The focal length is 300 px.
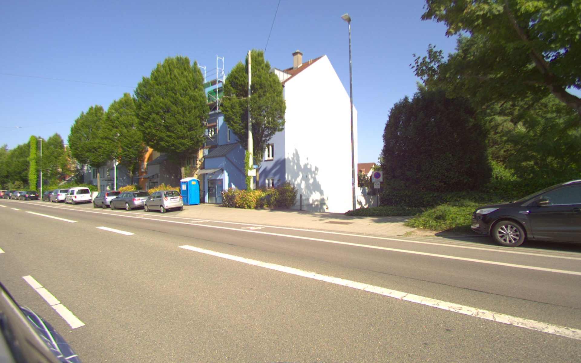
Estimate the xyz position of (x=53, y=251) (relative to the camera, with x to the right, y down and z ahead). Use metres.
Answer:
(-5.56, 1.65, 7.24)

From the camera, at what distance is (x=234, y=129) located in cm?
2108

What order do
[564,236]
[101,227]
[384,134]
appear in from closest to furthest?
[564,236] → [101,227] → [384,134]

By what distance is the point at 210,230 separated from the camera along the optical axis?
36.3ft

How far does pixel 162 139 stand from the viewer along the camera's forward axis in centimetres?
2587

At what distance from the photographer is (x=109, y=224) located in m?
13.0

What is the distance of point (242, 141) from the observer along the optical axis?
22269 millimetres

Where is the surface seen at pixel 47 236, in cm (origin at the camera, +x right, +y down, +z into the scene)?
(-759, 174, 962)

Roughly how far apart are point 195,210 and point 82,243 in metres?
12.9

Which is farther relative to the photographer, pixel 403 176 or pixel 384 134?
pixel 384 134

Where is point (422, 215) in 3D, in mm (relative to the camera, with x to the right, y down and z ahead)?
(5329, 1327, 11795)

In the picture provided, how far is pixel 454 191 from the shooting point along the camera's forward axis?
583 inches

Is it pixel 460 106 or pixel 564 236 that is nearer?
pixel 564 236

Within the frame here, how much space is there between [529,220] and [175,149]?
995 inches

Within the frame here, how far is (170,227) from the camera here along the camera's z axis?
38.4 feet

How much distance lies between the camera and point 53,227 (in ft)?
39.0

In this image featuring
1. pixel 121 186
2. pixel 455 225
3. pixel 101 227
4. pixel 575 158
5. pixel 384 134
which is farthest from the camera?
pixel 121 186

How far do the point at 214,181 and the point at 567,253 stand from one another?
877 inches

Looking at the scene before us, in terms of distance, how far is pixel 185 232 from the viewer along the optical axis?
33.9 feet

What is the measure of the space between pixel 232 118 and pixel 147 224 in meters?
10.2

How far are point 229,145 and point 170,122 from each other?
517cm

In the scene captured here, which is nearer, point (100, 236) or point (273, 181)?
point (100, 236)

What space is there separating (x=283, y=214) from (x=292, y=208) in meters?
6.00
